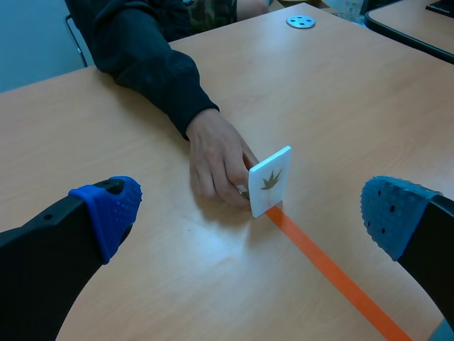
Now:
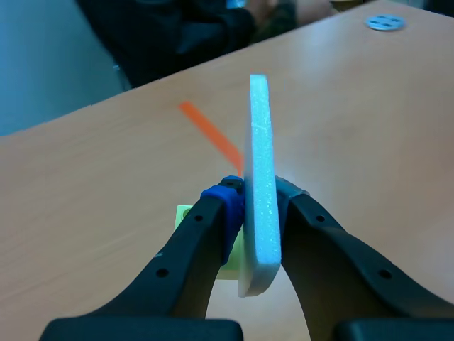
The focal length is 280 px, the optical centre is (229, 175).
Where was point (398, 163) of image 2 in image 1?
[287, 115]
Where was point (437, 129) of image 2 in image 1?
[317, 95]
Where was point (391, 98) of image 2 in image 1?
[293, 75]
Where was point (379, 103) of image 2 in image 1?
[283, 78]
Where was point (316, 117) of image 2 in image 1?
[238, 86]
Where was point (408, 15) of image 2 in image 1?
[319, 17]
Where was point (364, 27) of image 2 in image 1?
[285, 24]
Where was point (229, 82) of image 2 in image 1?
hidden
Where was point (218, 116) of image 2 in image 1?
hidden
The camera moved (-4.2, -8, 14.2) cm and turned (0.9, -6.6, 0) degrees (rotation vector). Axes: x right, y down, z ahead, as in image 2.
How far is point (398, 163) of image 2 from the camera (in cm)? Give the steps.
In image 1: (287, 115)
Lens distortion: small
Without the rotation = (287, 115) rotated by (-0.9, 6.6, 0) degrees = (321, 118)
Shift in x = 321 − 398 = -77 px
Pixels from centre = 321 − 229 = 92 px
Depth = (focal length × move right − pixels from centre × move ahead) / shift = (280 × (-4.2) − 92 × 14.2) / (-77) = (-1176 − 1306.4) / (-77) = -2482.4 / (-77) = 32.2 cm
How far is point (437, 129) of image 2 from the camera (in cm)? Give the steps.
In image 1: (317, 95)
Lens distortion: small
Without the rotation = (317, 95) rotated by (-0.9, 6.6, 0) degrees = (353, 96)
Shift in x = 353 − 437 = -84 px
Pixels from centre = 353 − 229 = 124 px
Depth = (focal length × move right − pixels from centre × move ahead) / shift = (280 × (-4.2) − 124 × 14.2) / (-84) = (-1176 − 1760.8) / (-84) = -2936.8 / (-84) = 35.0 cm
